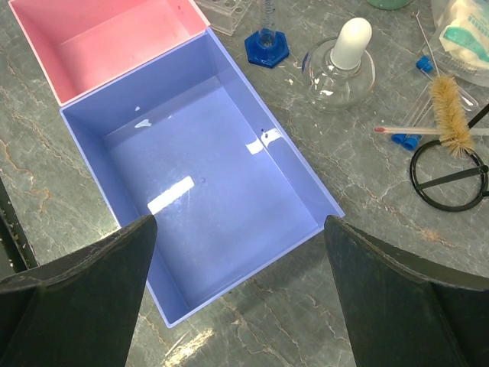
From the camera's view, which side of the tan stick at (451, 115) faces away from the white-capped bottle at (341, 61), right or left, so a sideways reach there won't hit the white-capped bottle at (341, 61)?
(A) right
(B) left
A

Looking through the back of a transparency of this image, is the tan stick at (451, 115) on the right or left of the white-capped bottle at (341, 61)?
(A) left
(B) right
A

